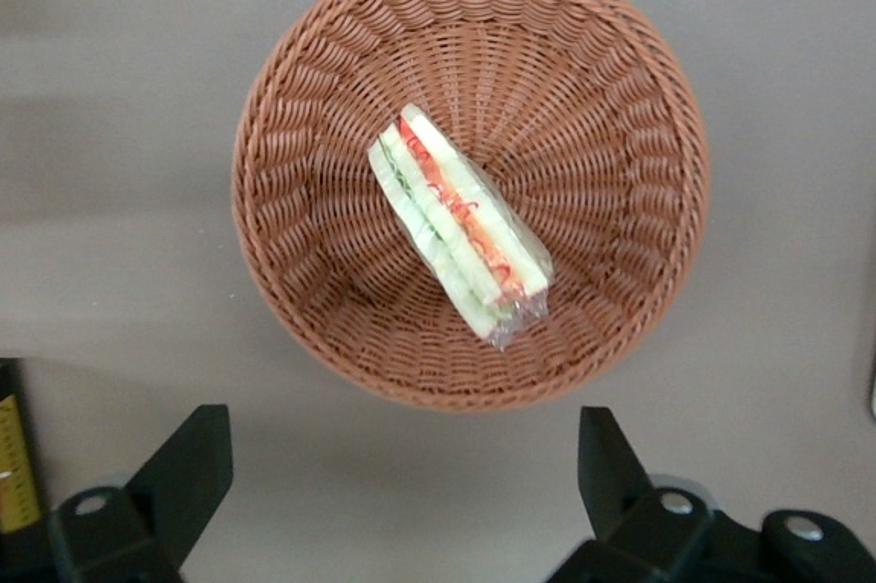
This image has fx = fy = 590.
fingers to the sandwich at pixel (457, 223) forward along the gripper's pointing direction = 0.168 m.
side offset from the jaws to the sandwich at pixel (457, 223) = Right by 0.015 m.
